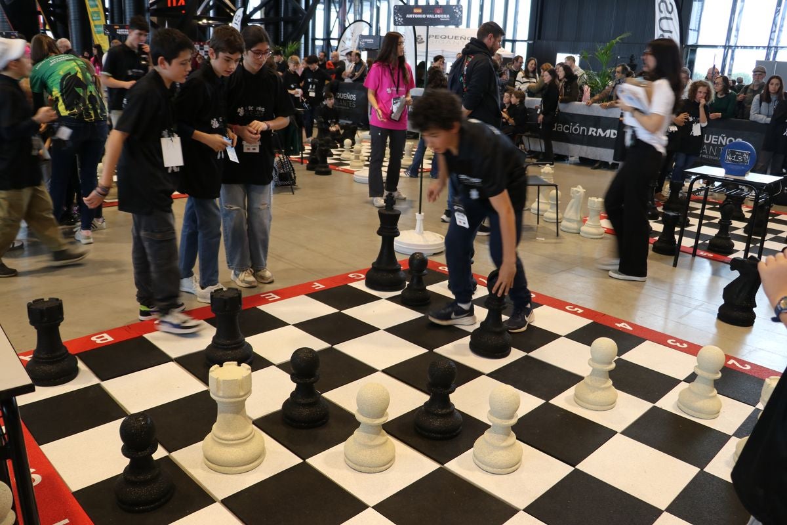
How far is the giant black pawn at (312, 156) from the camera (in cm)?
736.7
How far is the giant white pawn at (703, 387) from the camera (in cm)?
237.1
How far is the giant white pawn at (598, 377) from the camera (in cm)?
239.8
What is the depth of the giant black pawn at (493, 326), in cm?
280.3
